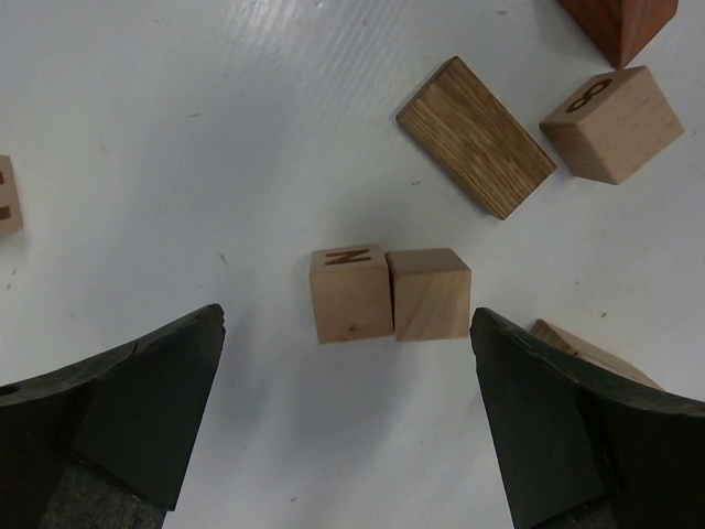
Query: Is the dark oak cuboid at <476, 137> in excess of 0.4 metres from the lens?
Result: no
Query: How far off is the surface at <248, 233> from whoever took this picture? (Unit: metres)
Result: Somewhere near 0.184 metres.
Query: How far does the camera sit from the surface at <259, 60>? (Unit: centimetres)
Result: 16.4 centimetres or so.
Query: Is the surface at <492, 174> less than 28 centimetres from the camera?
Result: yes
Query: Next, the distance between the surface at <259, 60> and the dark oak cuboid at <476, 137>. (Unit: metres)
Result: That's roughly 0.088 metres.
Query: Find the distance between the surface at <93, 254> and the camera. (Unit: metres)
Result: 0.182 metres from the camera.
